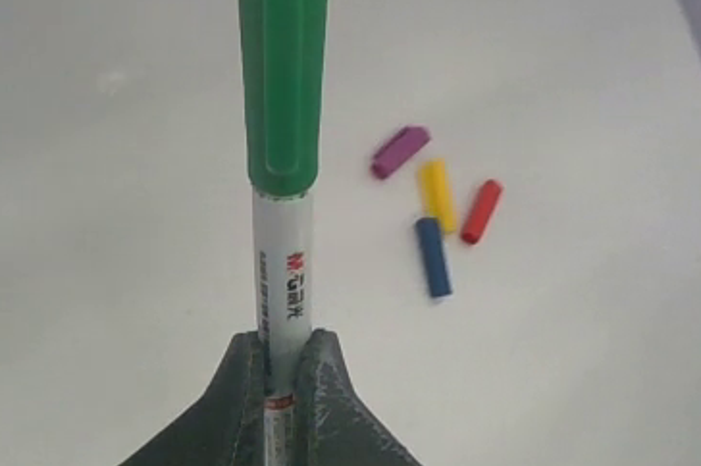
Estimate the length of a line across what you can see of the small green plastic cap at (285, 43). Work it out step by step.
Actual size ≈ 1.1 cm
Endpoints: (241, 46), (323, 41)
Apparent size = √((323 − 241)² + (46 − 41)²) = 82 px
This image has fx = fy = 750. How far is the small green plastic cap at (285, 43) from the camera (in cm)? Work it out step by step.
Depth = focal length × actual size / apparent size = 750 × 1.1 / 82 = 10.1 cm
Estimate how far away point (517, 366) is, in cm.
42.2
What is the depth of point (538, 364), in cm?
43.3
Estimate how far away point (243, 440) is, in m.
0.09
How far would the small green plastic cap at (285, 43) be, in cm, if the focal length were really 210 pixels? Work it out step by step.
Depth = focal length × actual size / apparent size = 210 × 1.1 / 82 = 2.8 cm
